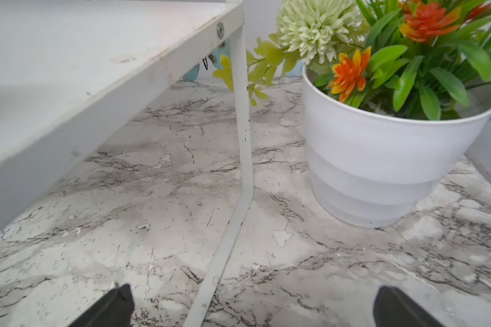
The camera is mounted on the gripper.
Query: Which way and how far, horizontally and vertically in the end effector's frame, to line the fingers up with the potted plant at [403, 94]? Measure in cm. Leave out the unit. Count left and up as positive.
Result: -9.1, 5.0
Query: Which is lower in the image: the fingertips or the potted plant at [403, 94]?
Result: the fingertips
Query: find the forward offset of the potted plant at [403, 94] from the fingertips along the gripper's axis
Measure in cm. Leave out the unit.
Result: 9.1
